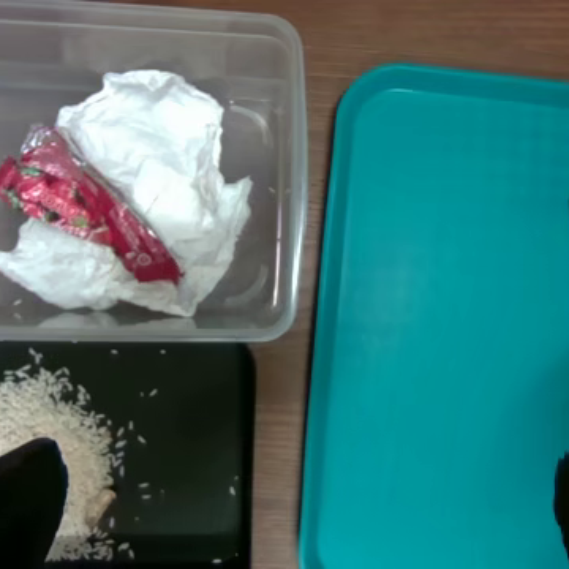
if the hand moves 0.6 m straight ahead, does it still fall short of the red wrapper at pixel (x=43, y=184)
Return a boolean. False
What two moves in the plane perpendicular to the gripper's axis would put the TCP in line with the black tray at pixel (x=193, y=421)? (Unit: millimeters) Left: 89 mm, down: 186 mm
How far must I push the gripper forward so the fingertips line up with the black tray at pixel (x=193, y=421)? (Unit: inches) 9.0 in
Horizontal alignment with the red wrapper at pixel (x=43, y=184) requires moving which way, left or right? Left
